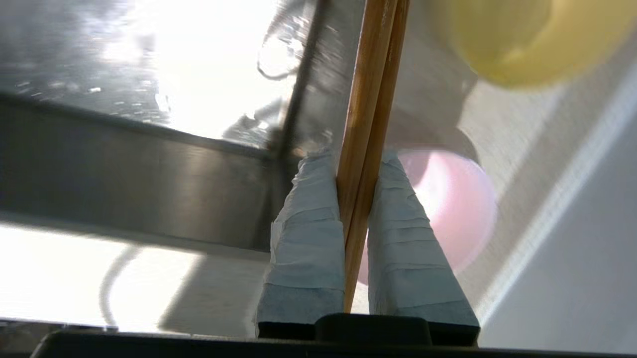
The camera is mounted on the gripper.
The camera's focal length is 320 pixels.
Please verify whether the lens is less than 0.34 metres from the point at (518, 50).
yes
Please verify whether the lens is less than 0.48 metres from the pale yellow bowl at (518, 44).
yes
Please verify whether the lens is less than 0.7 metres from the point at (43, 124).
yes
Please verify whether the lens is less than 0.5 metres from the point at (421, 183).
yes
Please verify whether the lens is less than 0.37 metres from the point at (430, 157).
yes
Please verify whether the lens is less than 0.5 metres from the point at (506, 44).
yes
